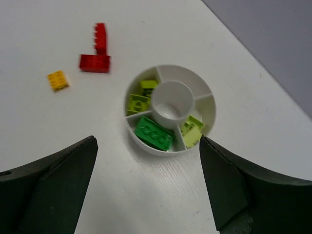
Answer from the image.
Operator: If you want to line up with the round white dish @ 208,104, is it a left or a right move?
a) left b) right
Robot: b
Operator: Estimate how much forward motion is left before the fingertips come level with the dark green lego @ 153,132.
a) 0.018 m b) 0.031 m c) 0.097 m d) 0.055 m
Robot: c
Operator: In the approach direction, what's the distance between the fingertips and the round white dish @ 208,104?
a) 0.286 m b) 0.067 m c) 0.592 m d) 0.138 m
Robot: d
